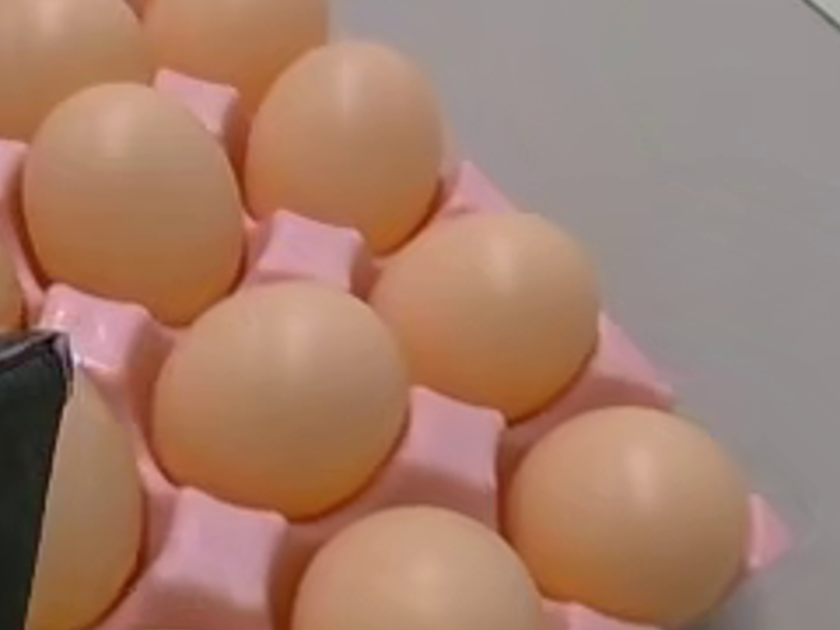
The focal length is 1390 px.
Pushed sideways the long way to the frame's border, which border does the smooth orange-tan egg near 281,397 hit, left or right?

Right

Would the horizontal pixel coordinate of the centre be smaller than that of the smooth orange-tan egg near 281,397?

No

